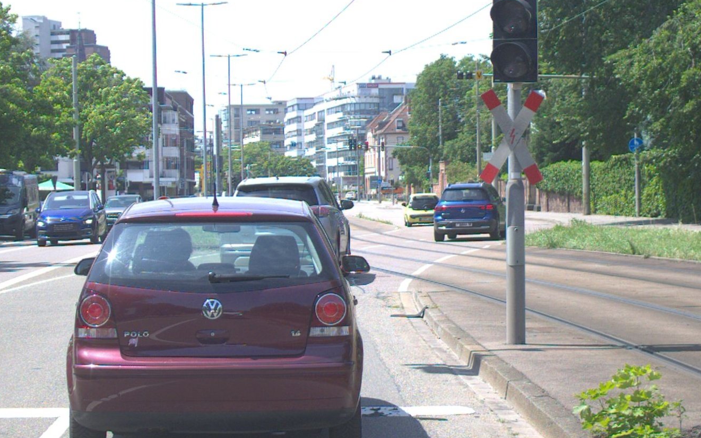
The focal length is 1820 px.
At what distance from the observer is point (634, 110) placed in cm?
6188

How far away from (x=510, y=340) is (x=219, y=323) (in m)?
7.90

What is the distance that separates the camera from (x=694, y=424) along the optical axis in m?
10.1

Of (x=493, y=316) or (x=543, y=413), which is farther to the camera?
(x=493, y=316)

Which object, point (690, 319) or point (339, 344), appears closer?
point (339, 344)

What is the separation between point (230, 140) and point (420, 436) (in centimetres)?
4291

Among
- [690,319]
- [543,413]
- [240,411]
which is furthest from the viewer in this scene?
[690,319]

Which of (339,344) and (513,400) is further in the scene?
(513,400)

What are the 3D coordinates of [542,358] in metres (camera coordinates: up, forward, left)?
(-1.13, 14.91, -1.57)

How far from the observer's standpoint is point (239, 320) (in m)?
9.01

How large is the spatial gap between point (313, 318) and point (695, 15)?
47.6 m

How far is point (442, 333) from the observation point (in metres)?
18.9

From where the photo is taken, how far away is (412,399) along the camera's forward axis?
1325cm

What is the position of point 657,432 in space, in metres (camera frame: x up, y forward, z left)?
(-1.14, 9.78, -1.64)

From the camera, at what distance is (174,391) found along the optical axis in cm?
895

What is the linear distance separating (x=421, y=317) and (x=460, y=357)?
14.9 feet

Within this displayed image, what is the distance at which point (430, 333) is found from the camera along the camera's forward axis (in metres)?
19.0

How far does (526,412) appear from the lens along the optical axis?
12.5 metres

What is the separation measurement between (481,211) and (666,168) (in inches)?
790

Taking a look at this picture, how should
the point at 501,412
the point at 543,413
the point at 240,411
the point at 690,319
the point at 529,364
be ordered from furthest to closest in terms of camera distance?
1. the point at 690,319
2. the point at 529,364
3. the point at 501,412
4. the point at 543,413
5. the point at 240,411

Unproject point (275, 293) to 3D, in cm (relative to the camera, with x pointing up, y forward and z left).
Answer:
(-38, 928, 38)

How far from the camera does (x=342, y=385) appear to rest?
918cm

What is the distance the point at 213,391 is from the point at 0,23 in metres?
67.4
